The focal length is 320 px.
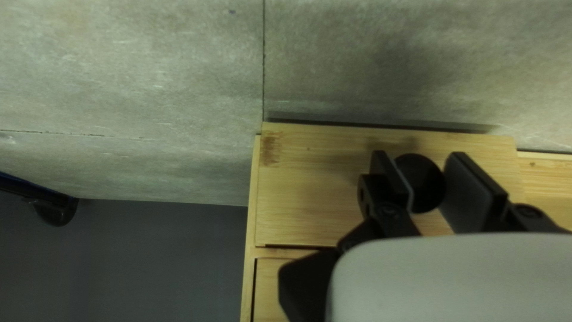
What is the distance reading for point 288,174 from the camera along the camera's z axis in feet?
0.593

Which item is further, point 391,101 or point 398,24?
point 391,101

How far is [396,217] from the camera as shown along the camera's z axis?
110mm

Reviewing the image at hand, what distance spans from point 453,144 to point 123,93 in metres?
0.195

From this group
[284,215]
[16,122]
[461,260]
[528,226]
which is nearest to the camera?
[461,260]

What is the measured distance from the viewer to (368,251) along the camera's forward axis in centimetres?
7.8

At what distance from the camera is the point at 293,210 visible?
17.4 centimetres

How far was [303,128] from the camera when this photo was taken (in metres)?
0.190

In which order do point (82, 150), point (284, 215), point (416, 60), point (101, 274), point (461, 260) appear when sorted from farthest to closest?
point (101, 274) → point (82, 150) → point (284, 215) → point (416, 60) → point (461, 260)

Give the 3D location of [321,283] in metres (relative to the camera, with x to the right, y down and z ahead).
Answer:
(0.011, 0.036, 0.095)

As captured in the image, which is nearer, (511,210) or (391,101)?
(511,210)

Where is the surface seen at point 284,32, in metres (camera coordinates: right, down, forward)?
(0.000, -0.052, 0.129)

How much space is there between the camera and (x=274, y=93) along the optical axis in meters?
0.176

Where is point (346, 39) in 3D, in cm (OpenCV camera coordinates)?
(2.5, -5.1, 13.2)

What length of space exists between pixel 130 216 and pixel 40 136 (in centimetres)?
32.9

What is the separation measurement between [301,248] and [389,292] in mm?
103

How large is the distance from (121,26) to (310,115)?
0.112 meters

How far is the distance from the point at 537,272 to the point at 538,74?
0.120 meters

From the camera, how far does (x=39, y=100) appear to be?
0.640ft

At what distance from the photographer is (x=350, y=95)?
0.175m

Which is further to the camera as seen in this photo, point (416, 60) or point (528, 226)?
point (416, 60)

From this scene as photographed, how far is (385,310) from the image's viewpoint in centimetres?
6.6

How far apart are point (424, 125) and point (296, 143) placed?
0.088 m
